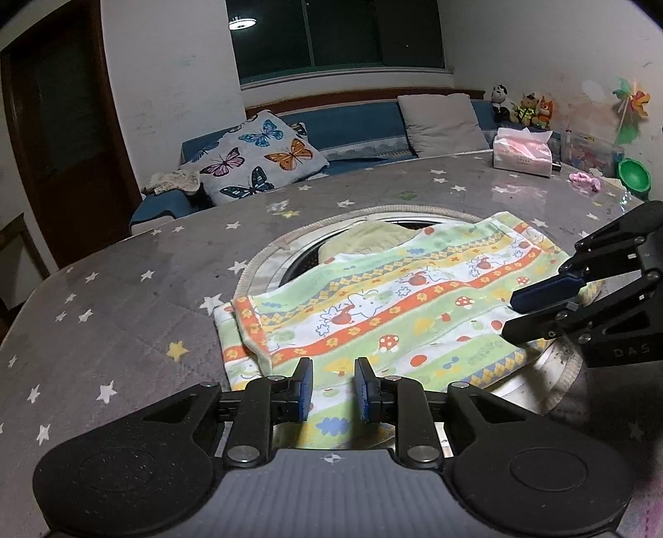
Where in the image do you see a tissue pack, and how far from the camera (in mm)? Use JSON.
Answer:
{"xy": [524, 157], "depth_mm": 452}

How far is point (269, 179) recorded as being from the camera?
134.4cm

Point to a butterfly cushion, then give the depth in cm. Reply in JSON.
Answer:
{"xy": [257, 162], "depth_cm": 134.2}

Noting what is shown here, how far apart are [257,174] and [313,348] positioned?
1.321 metres

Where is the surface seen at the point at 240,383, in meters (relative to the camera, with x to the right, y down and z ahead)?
(-0.060, 0.060, 0.184)

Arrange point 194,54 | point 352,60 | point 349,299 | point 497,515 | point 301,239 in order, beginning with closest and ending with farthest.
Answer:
point 497,515
point 349,299
point 301,239
point 194,54
point 352,60

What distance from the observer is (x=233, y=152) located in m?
1.338

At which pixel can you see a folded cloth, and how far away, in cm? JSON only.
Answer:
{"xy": [398, 306], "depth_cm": 20.8}

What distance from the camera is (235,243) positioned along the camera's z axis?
36.1cm

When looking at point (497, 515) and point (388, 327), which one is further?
point (388, 327)

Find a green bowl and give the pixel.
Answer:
(634, 176)

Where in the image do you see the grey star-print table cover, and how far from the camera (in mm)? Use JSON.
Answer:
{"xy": [124, 298], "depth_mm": 298}

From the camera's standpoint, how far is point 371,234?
31.8 cm

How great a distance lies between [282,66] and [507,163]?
7.709ft

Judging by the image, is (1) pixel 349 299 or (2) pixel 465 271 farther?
(2) pixel 465 271

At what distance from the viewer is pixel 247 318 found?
0.218 metres

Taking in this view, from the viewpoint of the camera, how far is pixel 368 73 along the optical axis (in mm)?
2105

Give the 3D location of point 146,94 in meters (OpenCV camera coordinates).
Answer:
(-1.113, -1.160, 1.286)

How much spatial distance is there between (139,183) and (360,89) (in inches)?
71.21

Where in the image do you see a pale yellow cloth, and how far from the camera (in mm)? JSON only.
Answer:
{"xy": [373, 242], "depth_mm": 306}

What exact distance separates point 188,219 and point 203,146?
133.8 cm

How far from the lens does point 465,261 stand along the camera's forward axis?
0.837 ft

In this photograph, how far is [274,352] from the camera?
19.1 cm
